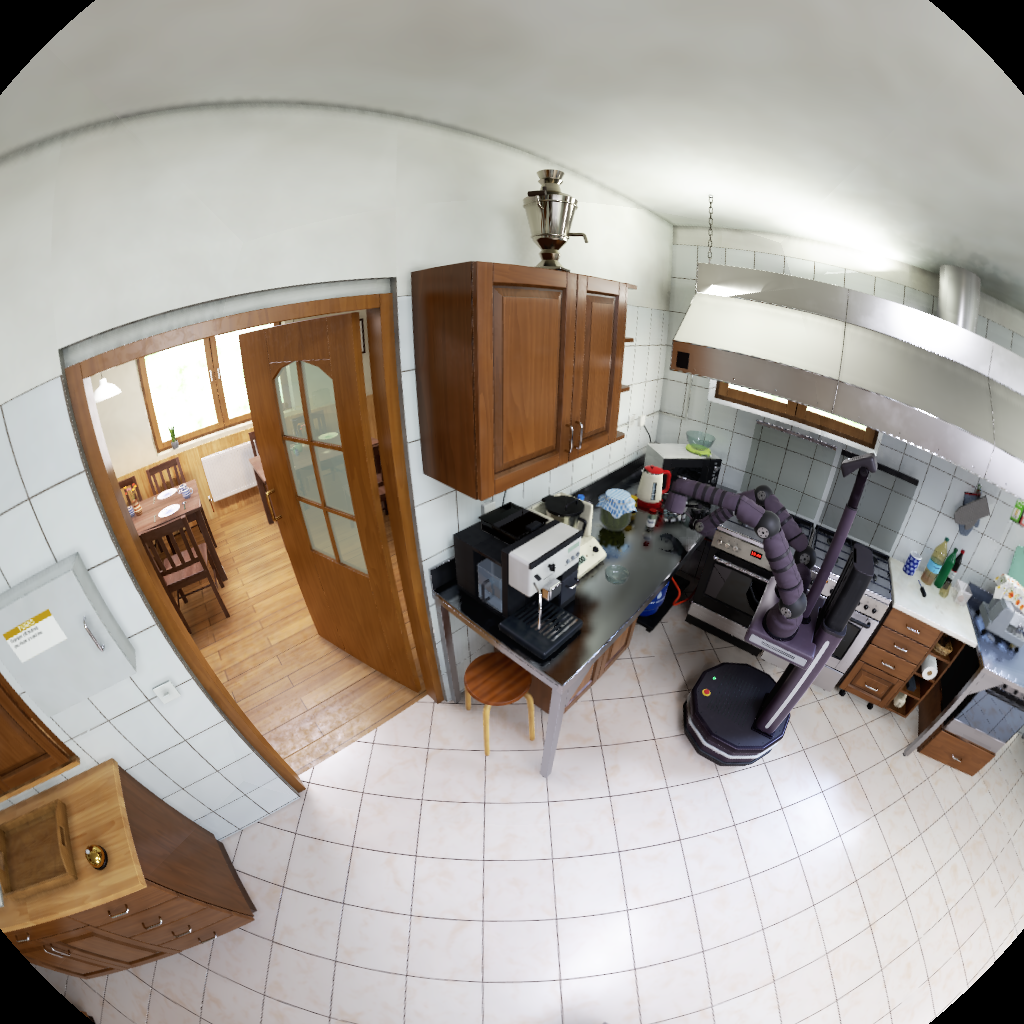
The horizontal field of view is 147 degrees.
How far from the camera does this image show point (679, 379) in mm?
2555

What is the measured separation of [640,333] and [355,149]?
6.284 ft

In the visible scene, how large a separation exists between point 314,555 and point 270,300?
1416mm

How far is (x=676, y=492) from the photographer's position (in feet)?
4.469

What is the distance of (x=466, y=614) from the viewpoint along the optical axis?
5.014 ft

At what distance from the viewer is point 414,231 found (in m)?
1.015

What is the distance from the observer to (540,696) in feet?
6.383

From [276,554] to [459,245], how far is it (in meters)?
3.207

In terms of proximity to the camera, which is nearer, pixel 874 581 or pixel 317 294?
pixel 317 294

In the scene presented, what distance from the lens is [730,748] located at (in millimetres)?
1488

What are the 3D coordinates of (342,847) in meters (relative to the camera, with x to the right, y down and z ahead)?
(-0.780, 1.543, 1.251)

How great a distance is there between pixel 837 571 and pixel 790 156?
2.044m

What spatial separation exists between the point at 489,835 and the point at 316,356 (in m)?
2.151

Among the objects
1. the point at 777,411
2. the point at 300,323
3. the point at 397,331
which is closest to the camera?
the point at 397,331

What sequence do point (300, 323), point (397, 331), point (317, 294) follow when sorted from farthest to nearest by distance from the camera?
point (300, 323), point (397, 331), point (317, 294)

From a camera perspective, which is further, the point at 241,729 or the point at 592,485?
the point at 592,485

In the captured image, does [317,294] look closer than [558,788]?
Yes

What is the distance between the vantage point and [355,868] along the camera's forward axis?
1169 mm

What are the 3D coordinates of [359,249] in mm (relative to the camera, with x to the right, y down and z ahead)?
(-443, -763, 924)

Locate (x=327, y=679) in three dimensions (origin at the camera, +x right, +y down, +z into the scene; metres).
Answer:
(-1.145, 1.039, 2.139)

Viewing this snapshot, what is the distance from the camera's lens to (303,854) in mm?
1173

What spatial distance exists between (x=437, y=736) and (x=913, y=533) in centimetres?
317.0

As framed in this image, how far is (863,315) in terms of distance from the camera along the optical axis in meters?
1.092
